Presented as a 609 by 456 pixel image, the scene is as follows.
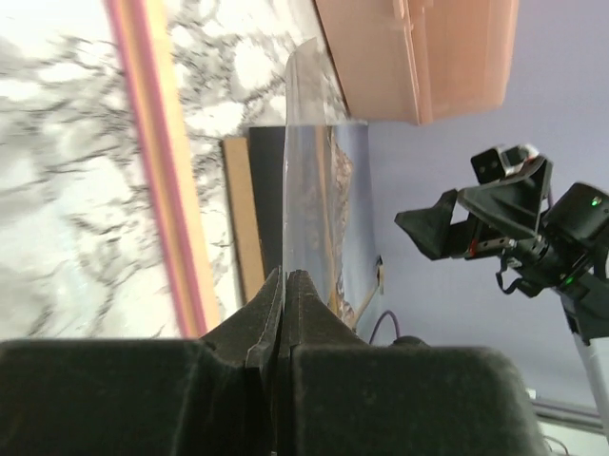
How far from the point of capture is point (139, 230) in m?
0.227

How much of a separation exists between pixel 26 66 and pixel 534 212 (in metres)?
0.403

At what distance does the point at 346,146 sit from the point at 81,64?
16.32 inches

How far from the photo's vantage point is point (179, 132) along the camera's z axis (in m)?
0.228

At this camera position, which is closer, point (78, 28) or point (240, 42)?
point (78, 28)

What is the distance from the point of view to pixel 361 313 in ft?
2.130

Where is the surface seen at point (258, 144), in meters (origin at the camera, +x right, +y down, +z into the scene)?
(-0.044, -0.079, 0.336)

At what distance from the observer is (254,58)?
1.095 ft

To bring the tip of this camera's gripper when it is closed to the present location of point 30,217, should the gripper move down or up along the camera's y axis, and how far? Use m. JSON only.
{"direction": "up", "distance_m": 0.026}

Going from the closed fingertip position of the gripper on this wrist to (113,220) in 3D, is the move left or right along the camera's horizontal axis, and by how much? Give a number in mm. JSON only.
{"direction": "left", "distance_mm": 103}

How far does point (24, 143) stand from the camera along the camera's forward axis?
166 mm

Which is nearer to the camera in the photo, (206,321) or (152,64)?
(152,64)

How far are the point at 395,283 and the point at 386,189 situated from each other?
20.8 cm

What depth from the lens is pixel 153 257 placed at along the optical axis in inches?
9.40

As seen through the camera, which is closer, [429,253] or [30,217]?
[30,217]

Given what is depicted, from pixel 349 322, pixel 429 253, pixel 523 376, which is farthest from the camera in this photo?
pixel 523 376

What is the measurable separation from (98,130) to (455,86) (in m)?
0.431

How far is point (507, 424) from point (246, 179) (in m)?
0.305

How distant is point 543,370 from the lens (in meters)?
0.722

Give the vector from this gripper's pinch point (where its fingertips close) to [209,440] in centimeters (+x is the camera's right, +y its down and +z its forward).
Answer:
(-0.4, 0.3, -11.0)

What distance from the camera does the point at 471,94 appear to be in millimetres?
480

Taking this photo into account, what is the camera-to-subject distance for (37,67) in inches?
6.69

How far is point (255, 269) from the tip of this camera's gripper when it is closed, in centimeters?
19.1

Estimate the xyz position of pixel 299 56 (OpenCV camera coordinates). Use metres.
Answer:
(-0.008, -0.187, 0.393)

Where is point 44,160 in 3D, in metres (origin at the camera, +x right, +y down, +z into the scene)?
(-0.124, -0.034, 0.174)

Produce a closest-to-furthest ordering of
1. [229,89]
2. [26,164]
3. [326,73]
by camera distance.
1. [26,164]
2. [229,89]
3. [326,73]

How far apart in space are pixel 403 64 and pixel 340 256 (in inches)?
10.50
